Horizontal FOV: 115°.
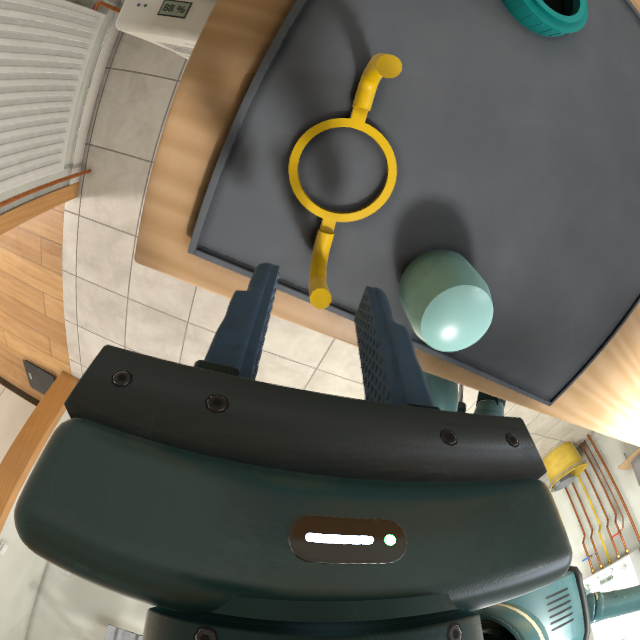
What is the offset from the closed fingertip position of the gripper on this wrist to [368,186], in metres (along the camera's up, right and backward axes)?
(0.064, 0.028, -0.019)

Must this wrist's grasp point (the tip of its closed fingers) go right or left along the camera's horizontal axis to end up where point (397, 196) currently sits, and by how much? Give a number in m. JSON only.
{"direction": "right", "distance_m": 0.046}

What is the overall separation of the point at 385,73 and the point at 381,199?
0.278 ft

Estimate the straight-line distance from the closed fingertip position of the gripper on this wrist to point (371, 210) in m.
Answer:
0.062

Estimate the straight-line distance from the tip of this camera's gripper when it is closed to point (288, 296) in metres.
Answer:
0.072

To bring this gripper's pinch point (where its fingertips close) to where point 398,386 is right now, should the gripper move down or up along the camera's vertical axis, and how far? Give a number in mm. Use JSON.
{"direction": "down", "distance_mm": 33}

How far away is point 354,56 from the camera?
0.422ft

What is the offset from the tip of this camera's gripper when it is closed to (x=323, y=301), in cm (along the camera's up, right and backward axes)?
(-0.5, 0.2, 1.2)

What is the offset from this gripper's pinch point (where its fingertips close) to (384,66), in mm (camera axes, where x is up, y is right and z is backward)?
(77, 24, 65)

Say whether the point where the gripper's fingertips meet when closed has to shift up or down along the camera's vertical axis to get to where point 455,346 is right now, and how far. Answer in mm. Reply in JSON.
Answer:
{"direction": "down", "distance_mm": 29}

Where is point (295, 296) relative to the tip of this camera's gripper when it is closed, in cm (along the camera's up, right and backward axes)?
(0.2, -1.5, -5.5)

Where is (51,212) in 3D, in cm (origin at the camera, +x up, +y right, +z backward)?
(46.8, -116.9, -98.4)

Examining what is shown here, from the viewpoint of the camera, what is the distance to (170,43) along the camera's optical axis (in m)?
0.392

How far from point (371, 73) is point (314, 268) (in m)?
0.107

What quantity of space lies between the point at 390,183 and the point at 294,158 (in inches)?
2.17

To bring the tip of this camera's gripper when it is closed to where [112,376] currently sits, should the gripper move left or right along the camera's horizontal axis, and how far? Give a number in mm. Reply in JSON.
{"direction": "left", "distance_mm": 42}

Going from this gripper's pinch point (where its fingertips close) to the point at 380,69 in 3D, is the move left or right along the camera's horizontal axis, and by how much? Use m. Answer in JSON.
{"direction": "right", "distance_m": 0.022}

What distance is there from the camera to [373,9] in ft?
0.366

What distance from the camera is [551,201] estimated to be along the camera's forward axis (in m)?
0.167

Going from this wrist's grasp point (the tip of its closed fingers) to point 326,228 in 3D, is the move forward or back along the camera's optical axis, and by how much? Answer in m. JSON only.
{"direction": "forward", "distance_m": 0.028}
